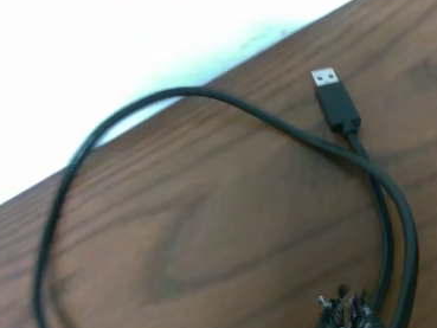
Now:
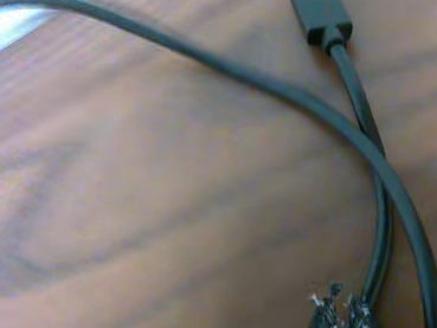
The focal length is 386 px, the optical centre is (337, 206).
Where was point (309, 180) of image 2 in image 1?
[362, 227]
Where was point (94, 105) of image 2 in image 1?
[210, 173]
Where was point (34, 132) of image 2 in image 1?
[168, 190]
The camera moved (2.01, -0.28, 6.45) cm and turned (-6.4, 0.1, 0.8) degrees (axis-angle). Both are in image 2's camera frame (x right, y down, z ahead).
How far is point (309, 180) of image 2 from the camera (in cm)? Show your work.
Same point in image 1: (362, 227)
Lens distortion: small
With the camera's turn undone = (362, 227) rotated by (6.4, -0.1, -0.8) degrees = (361, 183)
Disparity in x = 361 - 309 = 52 px
Pixels from centre = 361 - 337 = 24 px
Depth = (focal length * move right - pixels from centre * move ahead) / disparity = (386 * 2.01 - 24 * 6.45) / 52 = (775.86 - 154.8) / 52 = 621.06 / 52 = 11.9 cm
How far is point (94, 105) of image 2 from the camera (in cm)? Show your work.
Same point in image 1: (210, 173)
Lens distortion: small
With the camera's turn undone = (210, 173) rotated by (6.4, -0.1, -0.8) degrees = (206, 131)
Disparity in x = 206 - 94 = 112 px
Pixels from centre = 206 - 337 = -131 px
Depth = (focal length * move right - pixels from centre * move ahead) / disparity = (386 * 2.01 - (-131) * 6.45) / 112 = (775.86 - (-844.95)) / 112 = 1620.81 / 112 = 14.5 cm
